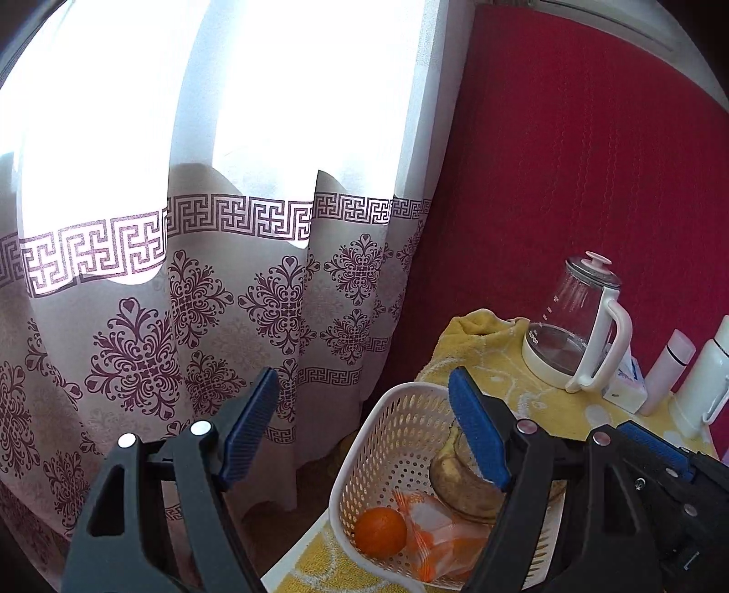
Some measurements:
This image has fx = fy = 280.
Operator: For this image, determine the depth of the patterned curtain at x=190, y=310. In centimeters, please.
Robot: 33.9 centimeters
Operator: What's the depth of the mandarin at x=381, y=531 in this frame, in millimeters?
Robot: 134 millimeters
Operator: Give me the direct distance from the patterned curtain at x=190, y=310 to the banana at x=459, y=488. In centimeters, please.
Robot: 37.5 centimeters
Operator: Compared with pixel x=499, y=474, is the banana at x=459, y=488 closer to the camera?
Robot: nope
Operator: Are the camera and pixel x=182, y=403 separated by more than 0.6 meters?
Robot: nope
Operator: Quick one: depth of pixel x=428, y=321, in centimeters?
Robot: 94.9 centimeters
